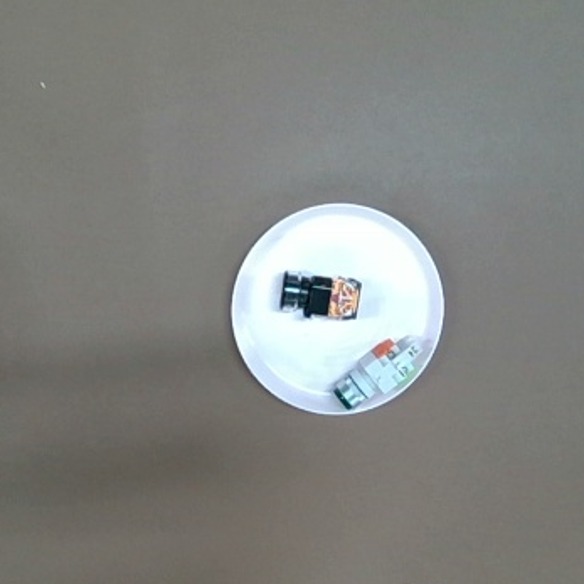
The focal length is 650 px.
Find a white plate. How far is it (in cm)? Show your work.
Position in the image: (297, 354)
Edges: (233, 309), (443, 309)
Apparent span = 443 - 233 = 210 px
Physical span: about 18.5 cm
Distance = focal length * physical span / apparent span = 650 * 18.5 / 210 = 57.3 cm
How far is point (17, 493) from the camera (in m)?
0.624
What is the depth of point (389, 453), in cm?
60.9
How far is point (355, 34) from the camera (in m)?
0.542
